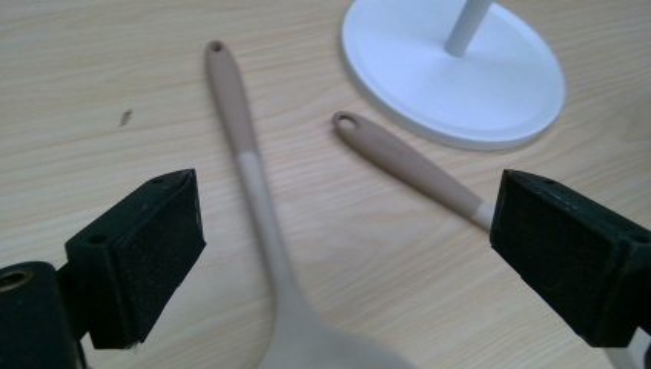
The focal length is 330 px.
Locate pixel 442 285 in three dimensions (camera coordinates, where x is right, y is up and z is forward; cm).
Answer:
(7.4, -6.3, 20.8)

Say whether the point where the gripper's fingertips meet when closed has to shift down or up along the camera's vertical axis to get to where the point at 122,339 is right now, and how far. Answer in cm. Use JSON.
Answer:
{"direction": "down", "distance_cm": 2.4}

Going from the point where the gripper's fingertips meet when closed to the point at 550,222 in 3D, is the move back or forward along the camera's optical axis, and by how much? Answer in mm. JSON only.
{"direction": "back", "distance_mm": 35}

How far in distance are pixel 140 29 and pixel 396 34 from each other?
0.22m

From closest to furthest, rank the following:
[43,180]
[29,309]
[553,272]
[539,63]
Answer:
1. [29,309]
2. [553,272]
3. [43,180]
4. [539,63]

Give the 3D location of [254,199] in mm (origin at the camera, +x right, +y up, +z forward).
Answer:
(-43, -9, 204)

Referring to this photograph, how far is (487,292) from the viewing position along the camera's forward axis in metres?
0.21

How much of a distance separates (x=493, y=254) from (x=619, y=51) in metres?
0.32

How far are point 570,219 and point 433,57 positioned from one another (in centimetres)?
25.9

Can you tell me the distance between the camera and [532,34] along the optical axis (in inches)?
13.21

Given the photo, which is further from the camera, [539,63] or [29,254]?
[539,63]

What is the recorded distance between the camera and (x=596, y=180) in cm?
26.8

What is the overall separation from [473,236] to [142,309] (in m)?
0.21

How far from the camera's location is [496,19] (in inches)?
13.45

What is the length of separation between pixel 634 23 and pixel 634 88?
0.13 m

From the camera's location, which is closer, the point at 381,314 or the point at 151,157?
the point at 381,314

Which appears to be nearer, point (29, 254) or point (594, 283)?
point (594, 283)

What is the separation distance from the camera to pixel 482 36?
1.065 feet

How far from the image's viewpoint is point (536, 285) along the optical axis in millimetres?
84

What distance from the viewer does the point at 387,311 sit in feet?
0.64

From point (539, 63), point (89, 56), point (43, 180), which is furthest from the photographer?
point (539, 63)

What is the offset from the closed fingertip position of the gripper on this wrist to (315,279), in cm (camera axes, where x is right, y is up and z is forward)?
(-1.5, -4.9, 8.6)

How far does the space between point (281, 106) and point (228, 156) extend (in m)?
0.06

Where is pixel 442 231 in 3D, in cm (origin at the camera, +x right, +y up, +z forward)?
(8.0, -3.2, 22.7)

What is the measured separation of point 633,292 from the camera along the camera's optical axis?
6.5 cm

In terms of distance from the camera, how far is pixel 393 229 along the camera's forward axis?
0.22 meters

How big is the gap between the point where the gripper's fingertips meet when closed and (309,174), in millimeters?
123
